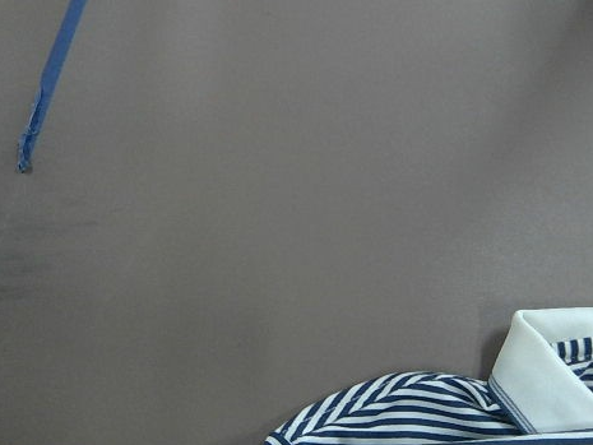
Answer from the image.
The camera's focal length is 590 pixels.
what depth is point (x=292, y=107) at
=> 360 mm, roughly.
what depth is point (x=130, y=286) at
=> 301 mm, roughly.
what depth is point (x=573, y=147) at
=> 365 mm, roughly.
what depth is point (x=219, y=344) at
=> 292 mm, roughly.
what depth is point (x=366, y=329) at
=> 301 mm, roughly.
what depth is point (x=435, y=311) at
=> 309 mm, roughly.
